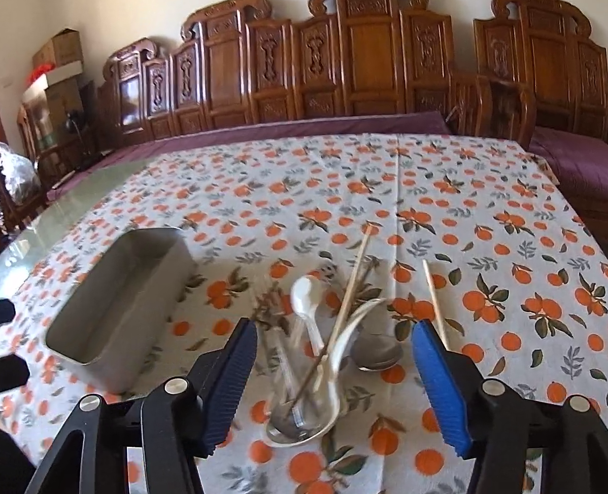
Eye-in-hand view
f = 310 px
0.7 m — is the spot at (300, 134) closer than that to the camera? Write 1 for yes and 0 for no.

0

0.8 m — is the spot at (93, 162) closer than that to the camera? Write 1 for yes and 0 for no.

0

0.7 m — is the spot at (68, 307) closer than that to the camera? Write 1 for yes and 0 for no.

1

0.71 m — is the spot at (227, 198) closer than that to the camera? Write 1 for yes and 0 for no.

1

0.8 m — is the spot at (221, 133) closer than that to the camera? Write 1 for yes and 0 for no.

0

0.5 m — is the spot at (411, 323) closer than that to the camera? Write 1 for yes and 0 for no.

1

